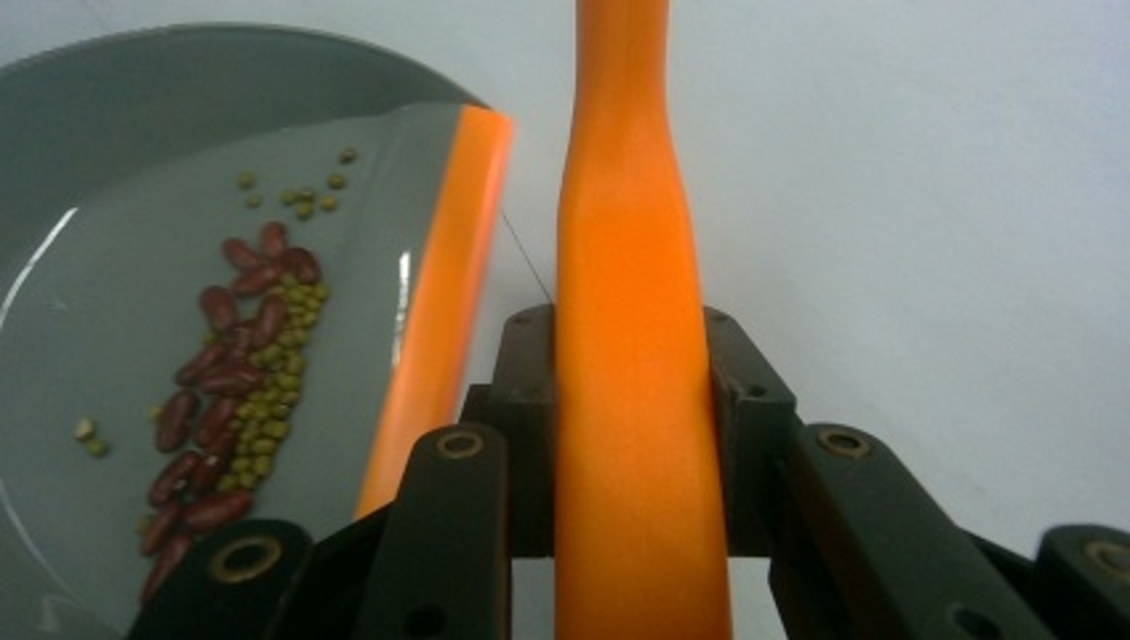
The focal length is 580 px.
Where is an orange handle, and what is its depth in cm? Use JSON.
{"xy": [640, 529], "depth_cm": 7.4}
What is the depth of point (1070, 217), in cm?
17.6
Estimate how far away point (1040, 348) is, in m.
0.158
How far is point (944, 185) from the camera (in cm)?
18.1
